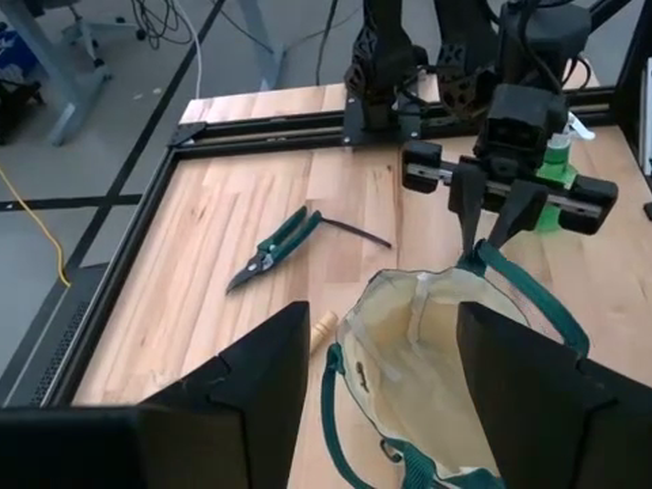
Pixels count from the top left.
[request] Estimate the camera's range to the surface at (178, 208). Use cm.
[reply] roughly 71.8 cm
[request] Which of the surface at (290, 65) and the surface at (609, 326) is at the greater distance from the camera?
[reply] the surface at (290, 65)
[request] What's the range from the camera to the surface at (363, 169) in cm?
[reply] roughly 69.3 cm
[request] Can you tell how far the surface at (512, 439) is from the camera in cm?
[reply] roughly 7.7 cm
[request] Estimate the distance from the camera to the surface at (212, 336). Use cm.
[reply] roughly 55.6 cm
